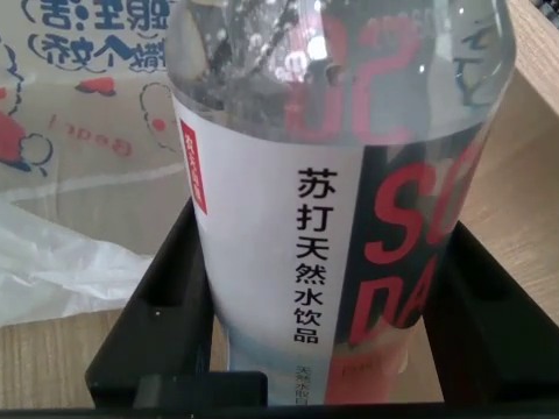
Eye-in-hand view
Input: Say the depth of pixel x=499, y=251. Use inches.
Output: I'd estimate 11.2in.
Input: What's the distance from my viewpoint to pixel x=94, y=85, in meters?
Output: 0.305m or so.
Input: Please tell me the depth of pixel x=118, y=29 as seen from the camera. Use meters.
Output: About 0.283m.
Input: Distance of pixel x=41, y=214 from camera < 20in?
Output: Yes.
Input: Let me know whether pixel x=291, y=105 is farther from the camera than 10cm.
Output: No.
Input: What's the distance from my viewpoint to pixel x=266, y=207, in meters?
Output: Its depth is about 0.069m.
